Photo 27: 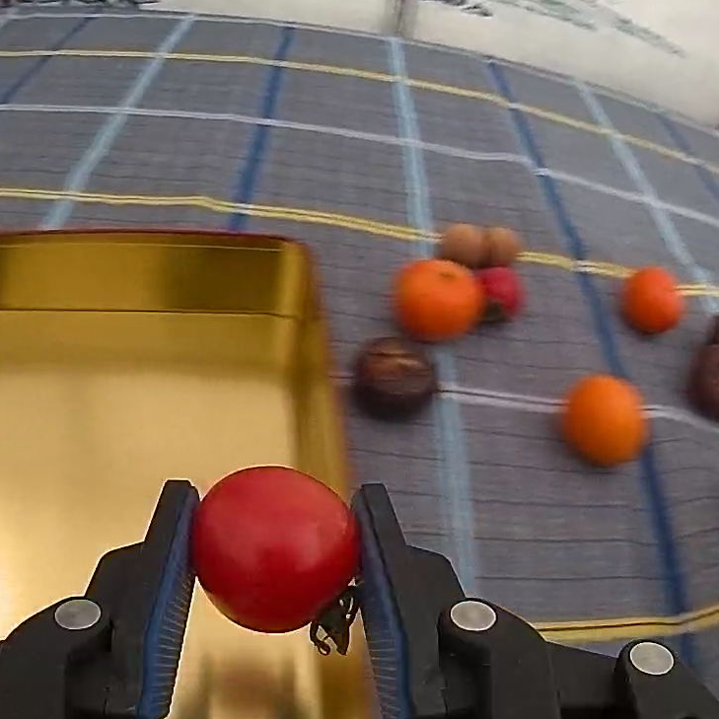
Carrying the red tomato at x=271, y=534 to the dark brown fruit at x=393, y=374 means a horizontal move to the right in the frame.
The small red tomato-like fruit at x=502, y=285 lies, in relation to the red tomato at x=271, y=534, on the right side of it in the image.
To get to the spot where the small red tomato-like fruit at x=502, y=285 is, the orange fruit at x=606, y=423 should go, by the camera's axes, 2.6 centimeters to the left, 6.2 centimeters up and 5.9 centimeters forward.
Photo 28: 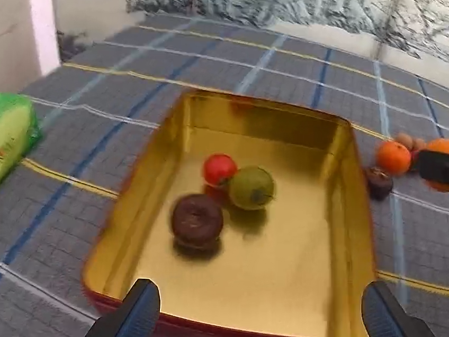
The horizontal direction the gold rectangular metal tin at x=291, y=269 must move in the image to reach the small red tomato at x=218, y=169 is left.
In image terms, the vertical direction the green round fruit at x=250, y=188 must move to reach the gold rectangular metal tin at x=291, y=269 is down.
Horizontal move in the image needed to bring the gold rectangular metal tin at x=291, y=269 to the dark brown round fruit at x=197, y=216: left.
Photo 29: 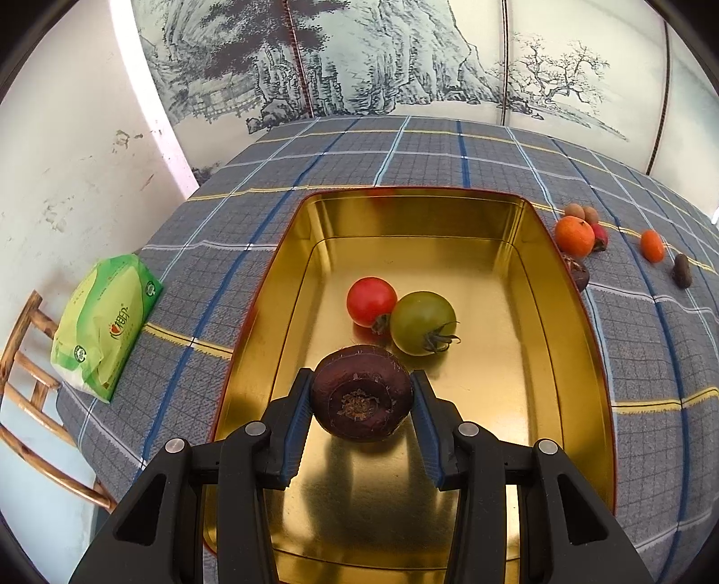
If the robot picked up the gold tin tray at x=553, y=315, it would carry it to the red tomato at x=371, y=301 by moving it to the left in the frame.
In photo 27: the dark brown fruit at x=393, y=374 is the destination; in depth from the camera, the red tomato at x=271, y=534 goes farther
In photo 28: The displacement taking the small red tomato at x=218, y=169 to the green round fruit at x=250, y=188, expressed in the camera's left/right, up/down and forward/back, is 2.8 centimeters to the right, 1.7 centimeters down and 1.7 centimeters back.
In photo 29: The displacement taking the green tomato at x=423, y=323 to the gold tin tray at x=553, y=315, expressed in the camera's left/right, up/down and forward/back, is 9.0 centimeters to the right, 0.3 centimeters up and 0.4 centimeters forward.
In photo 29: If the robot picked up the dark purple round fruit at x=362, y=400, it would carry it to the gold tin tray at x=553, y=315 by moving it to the right in the frame.
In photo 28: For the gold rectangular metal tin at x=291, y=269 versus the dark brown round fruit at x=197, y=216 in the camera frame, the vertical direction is down.
